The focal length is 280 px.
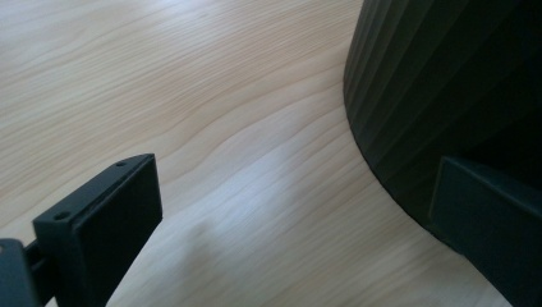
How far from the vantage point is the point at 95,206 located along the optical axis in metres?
0.061

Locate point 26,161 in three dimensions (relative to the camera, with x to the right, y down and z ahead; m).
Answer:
(-0.126, 0.004, 0.141)

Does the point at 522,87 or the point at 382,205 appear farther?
the point at 382,205

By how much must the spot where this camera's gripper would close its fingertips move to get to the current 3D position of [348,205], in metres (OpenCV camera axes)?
(0.028, 0.018, 0.022)

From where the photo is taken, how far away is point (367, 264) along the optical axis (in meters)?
0.124

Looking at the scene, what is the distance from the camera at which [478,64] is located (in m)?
0.067

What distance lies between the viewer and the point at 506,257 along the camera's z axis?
64 mm

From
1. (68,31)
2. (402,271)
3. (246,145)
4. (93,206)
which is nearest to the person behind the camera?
(93,206)

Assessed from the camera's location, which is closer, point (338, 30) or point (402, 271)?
point (402, 271)

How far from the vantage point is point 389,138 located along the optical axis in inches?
4.20

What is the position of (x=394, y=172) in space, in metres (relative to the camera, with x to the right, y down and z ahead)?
(0.052, 0.008, 0.115)

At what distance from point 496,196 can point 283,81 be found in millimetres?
125

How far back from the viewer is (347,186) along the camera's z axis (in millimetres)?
140

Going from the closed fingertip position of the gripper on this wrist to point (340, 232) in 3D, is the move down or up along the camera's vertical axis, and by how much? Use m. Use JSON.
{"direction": "down", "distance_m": 0.029}

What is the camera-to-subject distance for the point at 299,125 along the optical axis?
0.155 m

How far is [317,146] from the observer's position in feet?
0.490

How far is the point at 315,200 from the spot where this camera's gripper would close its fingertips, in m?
0.030

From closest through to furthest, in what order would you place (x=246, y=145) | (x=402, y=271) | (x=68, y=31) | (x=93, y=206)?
(x=93, y=206)
(x=402, y=271)
(x=246, y=145)
(x=68, y=31)

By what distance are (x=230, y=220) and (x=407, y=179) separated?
79 mm

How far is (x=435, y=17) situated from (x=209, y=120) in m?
0.115

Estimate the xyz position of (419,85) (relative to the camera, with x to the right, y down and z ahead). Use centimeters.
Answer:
(4.5, -2.1, 8.4)

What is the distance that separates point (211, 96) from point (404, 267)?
0.133 metres

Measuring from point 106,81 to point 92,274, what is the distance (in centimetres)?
14.0

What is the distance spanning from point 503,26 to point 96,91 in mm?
184

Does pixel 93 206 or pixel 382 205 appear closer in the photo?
pixel 93 206

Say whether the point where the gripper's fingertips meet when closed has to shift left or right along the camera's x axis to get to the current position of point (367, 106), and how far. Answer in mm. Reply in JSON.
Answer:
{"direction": "right", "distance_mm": 32}

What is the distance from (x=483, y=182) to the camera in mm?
68
